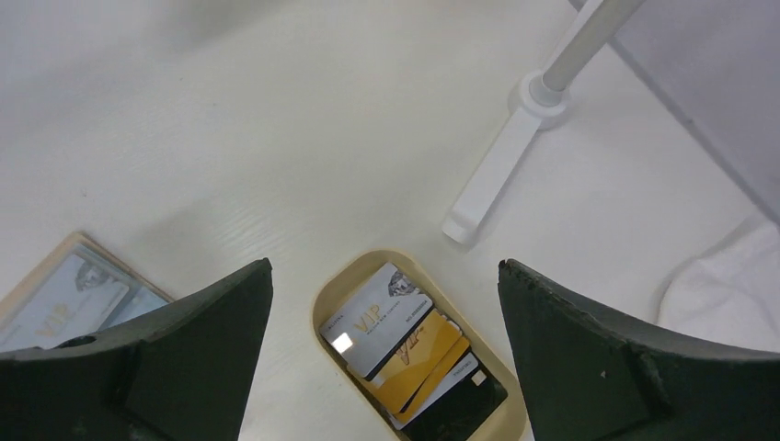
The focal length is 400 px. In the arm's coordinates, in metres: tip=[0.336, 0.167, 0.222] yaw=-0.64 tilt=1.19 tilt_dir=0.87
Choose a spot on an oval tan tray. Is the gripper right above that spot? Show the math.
Oval tan tray: at (325, 298)
Going straight down, the gripper lands at: (351, 308)
Error right in the picture ≈ -0.021 m
Error up in the picture ≈ 0.007 m
Picture right, in the arm's axes = (cos(yaw), sin(yaw)) = (cos(-0.64), sin(-0.64)) = (0.802, -0.597)
Picture up, in the arm's axes = (-sin(yaw), cos(yaw)) = (0.597, 0.802)
Move = error right × picture right + error up × picture up = -0.021 × (0.802, -0.597) + 0.007 × (0.597, 0.802) = (-0.013, 0.018) m
Goal = tip + move = (0.336, 0.167) + (-0.013, 0.018) = (0.323, 0.185) m
Length of the move = √((-0.013)² + 0.018²) = 0.022 m
Lined up (within 0.02 m)? 0.022 ≥ 0.02, so no
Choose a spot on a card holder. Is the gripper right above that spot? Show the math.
Card holder: at (109, 258)
Going straight down, the gripper lands at: (351, 308)
Error right in the picture ≈ -0.202 m
Error up in the picture ≈ 0.039 m
Picture right, in the arm's axes = (cos(yaw), sin(yaw)) = (cos(-0.64), sin(-0.64)) = (0.802, -0.597)
Picture up, in the arm's axes = (-sin(yaw), cos(yaw)) = (0.597, 0.802)
Move = error right × picture right + error up × picture up = -0.202 × (0.802, -0.597) + 0.039 × (0.597, 0.802) = (-0.139, 0.152) m
Goal = tip + move = (0.336, 0.167) + (-0.139, 0.152) = (0.197, 0.319) m
Length of the move = √((-0.139)² + 0.152²) = 0.206 m
Lined up (within 0.02 m)? 0.206 ≥ 0.02, so no
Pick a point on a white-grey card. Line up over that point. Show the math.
White-grey card: at (59, 304)
Going straight down, the gripper lands at: (351, 308)
Error right in the picture ≈ -0.228 m
Error up in the picture ≈ 0.000 m
Picture right, in the arm's axes = (cos(yaw), sin(yaw)) = (cos(-0.64), sin(-0.64)) = (0.802, -0.597)
Picture up, in the arm's axes = (-sin(yaw), cos(yaw)) = (0.597, 0.802)
Move = error right × picture right + error up × picture up = -0.228 × (0.802, -0.597) + 0.000 × (0.597, 0.802) = (-0.183, 0.136) m
Goal = tip + move = (0.336, 0.167) + (-0.183, 0.136) = (0.153, 0.303) m
Length of the move = √((-0.183)² + 0.136²) = 0.228 m
Lined up already (within 0.02 m)? 0.228 ≥ 0.02, so no
